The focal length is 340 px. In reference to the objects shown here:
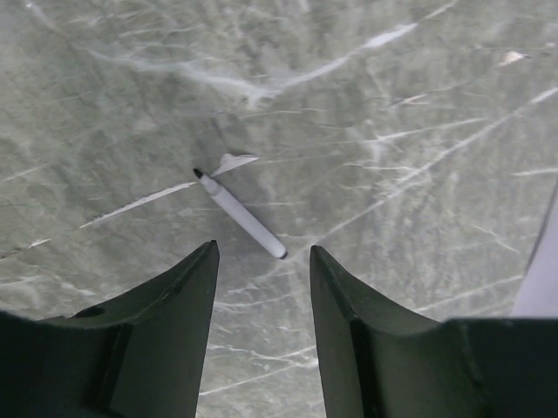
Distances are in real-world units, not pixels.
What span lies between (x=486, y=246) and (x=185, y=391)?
33.3 cm

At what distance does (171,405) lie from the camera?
0.090m

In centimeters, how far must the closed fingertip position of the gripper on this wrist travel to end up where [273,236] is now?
7.7

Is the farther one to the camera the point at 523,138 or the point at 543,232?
the point at 543,232

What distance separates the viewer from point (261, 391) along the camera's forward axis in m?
0.323

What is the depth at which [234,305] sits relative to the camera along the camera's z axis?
247 mm

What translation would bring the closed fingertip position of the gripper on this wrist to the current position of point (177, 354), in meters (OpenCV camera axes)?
(-0.021, 0.021, -0.058)

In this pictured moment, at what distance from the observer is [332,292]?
3.64 inches

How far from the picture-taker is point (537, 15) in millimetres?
211

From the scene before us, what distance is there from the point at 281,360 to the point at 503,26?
30.0 centimetres

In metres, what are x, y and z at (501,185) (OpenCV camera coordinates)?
(0.193, -0.022, 0.292)

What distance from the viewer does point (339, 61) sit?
180 millimetres

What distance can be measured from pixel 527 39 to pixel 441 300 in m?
0.249

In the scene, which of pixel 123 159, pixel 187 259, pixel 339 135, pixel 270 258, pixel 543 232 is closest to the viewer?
pixel 187 259

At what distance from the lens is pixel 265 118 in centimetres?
18.2

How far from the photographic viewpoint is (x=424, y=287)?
0.333 meters

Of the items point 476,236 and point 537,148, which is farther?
point 476,236

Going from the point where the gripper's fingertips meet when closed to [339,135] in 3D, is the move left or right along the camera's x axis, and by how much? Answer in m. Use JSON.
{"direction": "right", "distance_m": 0.043}

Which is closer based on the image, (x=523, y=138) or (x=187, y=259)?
(x=187, y=259)

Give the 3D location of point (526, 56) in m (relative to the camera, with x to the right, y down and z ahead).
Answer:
(0.166, -0.104, 0.225)

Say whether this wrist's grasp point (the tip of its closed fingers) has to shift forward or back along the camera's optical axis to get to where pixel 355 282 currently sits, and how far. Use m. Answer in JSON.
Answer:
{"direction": "back", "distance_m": 0.048}

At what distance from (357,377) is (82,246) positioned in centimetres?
17.0

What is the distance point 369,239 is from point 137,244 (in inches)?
6.56

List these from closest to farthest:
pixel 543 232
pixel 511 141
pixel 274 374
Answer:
pixel 511 141 < pixel 274 374 < pixel 543 232

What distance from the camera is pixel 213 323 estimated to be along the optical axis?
24.9 cm

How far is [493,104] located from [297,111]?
0.151 metres

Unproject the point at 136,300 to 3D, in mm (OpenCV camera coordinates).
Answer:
(-35, 22, 85)
